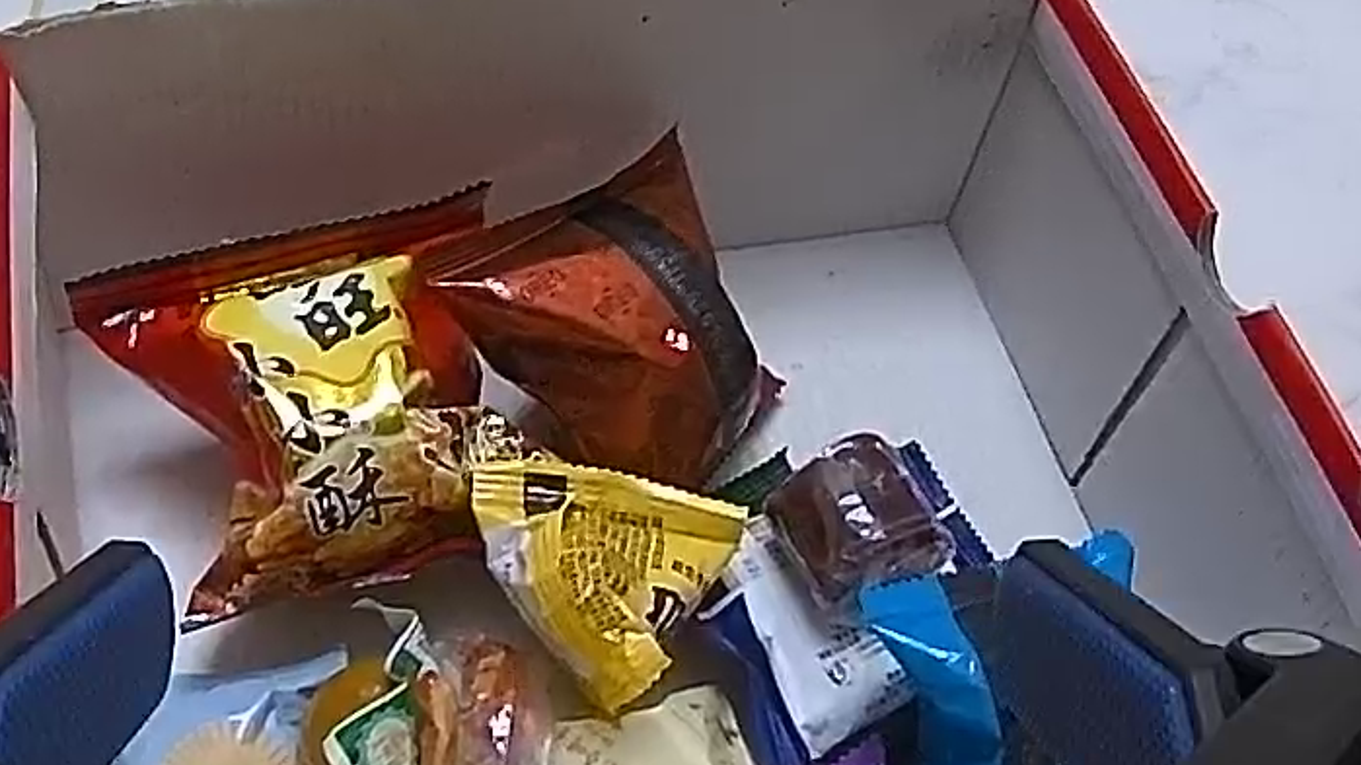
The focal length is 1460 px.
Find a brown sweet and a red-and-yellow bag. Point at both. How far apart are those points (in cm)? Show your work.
Brown sweet: pixel (853, 510), depth ≈ 32.0 cm
Red-and-yellow bag: pixel (312, 405), depth ≈ 31.3 cm
Difference in the image plane ≈ 12.2 cm
Depth difference = 32.0 - 31.3 = 0.7 cm
Total distance = √(difference in the image plane² + depth difference²) = √(12.2² + 0.7²) = 12.2 cm
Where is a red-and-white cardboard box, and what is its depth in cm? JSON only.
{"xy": [522, 36], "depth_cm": 35.9}
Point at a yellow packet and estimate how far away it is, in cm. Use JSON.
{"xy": [602, 551], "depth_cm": 31.0}
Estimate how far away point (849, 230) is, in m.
0.45
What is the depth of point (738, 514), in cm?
32.5
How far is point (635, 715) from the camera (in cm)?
30.5
